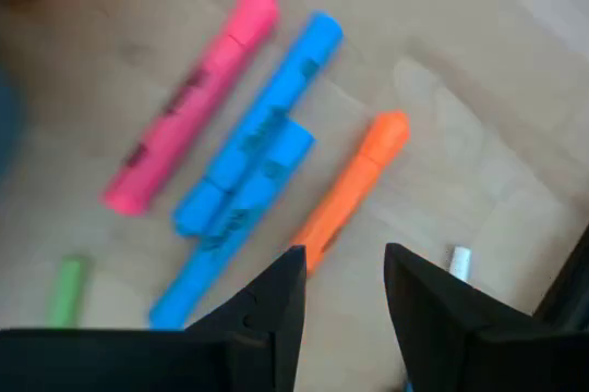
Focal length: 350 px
Operator: If I wanted my jaws lined up with the pink marker at pixel x=190, y=100, how far would I slide sideways? Measure in centimeters. Round it.
Robot: 7cm to the left
Operator: Tell me how much farther the gripper must advance to line up with the pink marker at pixel x=190, y=100. Measure in centimeters. Round it.
Robot: 7cm
Operator: does the orange marker at pixel x=352, y=186 fall within 3cm of gripper tips
Robot: no
Operator: In its own camera frame, must the tool tip rise or drop to point straight at the pink marker at pixel x=190, y=100?
Robot: up
